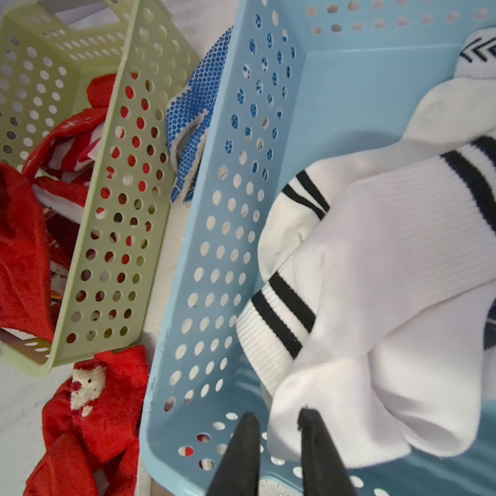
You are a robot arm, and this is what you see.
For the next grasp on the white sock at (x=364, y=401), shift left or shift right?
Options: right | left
right

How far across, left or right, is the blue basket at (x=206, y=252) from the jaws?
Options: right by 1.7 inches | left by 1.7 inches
left by 1.7 inches

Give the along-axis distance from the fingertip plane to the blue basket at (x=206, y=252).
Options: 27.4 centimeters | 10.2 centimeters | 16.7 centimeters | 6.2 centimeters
10.2 centimeters

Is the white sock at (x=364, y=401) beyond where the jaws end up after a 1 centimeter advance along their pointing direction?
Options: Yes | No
Yes

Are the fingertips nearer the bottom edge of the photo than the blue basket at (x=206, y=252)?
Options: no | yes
yes

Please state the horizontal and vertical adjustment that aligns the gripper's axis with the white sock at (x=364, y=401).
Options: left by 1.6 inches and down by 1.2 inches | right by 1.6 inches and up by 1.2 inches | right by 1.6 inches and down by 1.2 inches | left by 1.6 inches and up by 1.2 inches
right by 1.6 inches and down by 1.2 inches

